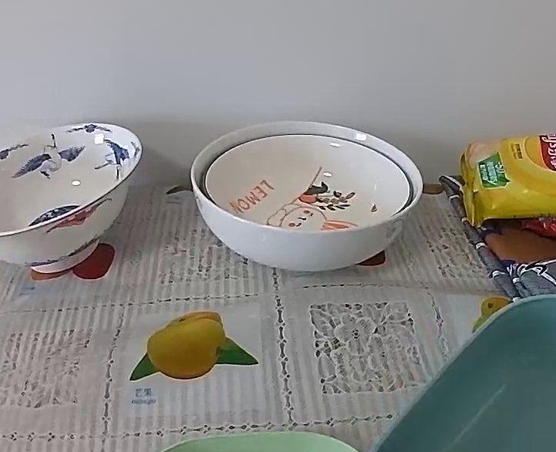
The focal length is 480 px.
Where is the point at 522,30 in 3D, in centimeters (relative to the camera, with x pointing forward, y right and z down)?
(45.6, 25.4, -24.0)

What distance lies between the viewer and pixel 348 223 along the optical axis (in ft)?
1.420

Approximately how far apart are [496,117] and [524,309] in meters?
0.453

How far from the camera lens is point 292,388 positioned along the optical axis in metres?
0.302

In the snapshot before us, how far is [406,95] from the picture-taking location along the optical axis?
0.499 meters

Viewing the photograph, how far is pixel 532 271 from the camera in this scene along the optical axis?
0.346 m

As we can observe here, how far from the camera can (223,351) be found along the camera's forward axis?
1.054ft

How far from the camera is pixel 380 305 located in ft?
1.178

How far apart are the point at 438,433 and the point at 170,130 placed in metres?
0.439

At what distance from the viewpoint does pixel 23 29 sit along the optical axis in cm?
40.8

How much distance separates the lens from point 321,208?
453mm

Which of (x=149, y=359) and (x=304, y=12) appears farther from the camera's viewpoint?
(x=304, y=12)

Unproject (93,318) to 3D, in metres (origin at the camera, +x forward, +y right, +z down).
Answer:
(0.352, -0.147, 0.065)

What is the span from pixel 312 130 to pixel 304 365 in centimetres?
25.9

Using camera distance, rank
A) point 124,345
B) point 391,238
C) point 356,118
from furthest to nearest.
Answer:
point 356,118
point 391,238
point 124,345

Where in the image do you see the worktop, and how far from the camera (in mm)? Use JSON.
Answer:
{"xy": [77, 355], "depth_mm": 321}

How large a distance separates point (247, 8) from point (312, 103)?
126mm

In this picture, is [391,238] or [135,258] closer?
[391,238]
